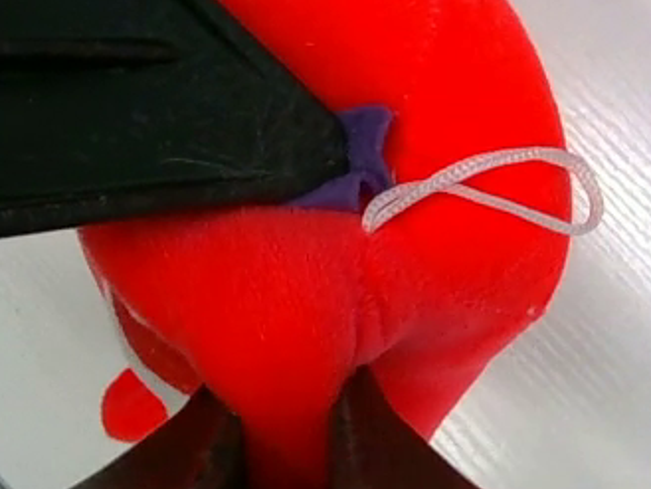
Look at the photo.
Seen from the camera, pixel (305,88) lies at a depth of 0.129m.
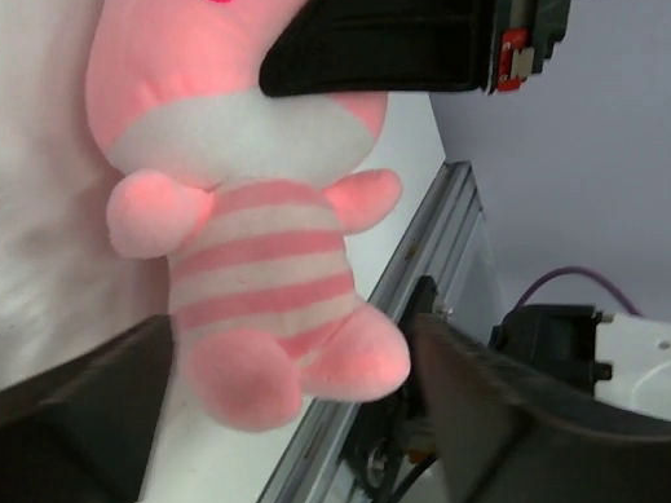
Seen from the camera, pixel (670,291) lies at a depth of 0.613m.
